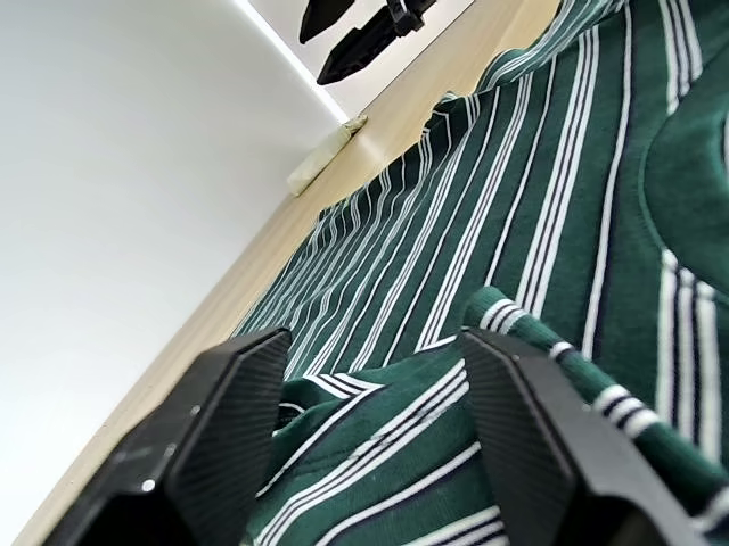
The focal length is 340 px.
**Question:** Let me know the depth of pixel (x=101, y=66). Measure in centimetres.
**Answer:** 64.7 centimetres

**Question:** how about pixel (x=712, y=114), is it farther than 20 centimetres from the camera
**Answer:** Nope

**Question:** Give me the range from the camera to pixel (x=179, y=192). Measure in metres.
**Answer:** 0.715 metres

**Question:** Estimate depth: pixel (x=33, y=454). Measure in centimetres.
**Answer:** 52.2 centimetres

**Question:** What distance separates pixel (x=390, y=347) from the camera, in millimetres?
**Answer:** 162 millimetres

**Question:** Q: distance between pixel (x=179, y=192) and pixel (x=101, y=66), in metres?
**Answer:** 0.259 metres

